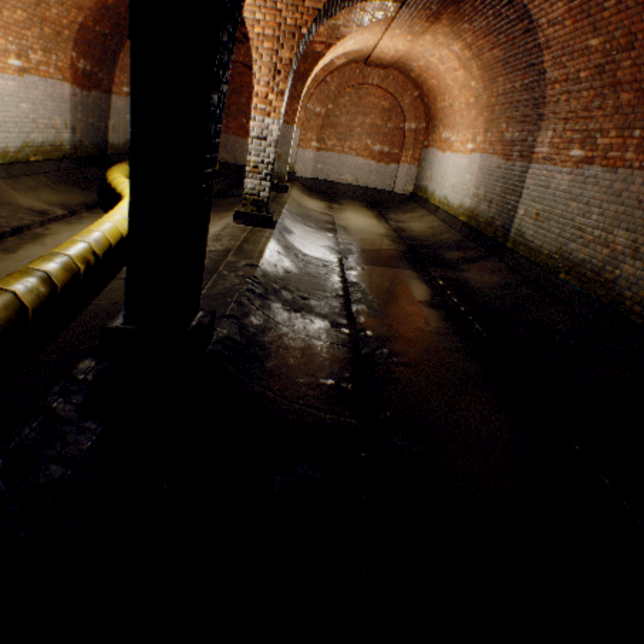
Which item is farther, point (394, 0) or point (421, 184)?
point (421, 184)

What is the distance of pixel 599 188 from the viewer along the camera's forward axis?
6.19 meters

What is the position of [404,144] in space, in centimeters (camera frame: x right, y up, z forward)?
(305, 667, 1639)

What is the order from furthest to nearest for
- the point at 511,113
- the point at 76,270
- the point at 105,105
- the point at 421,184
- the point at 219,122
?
the point at 421,184 → the point at 105,105 → the point at 511,113 → the point at 76,270 → the point at 219,122

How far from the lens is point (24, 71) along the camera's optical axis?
784cm

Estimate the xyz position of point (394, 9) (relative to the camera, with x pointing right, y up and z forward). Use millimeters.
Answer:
(1491, 6448, 8727)

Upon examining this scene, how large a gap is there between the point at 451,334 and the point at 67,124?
9.53m

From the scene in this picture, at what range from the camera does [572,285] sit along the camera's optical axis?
6.59 m

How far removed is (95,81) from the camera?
1041cm

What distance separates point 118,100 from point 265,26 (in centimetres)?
757

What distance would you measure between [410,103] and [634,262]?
12.5 meters

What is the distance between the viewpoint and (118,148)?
494 inches

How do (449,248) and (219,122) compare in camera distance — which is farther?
(449,248)

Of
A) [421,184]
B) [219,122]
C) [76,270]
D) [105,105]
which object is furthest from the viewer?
[421,184]

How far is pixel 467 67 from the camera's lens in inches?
404

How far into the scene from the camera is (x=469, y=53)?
9557 millimetres

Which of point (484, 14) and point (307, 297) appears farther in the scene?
point (484, 14)

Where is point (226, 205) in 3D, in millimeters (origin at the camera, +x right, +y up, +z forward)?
(-2314, 2859, 10653)

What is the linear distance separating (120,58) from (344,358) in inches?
450

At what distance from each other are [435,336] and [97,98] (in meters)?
10.4

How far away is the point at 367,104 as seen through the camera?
16082mm

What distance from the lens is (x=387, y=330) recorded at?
571 centimetres

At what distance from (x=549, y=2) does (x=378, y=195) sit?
444 inches
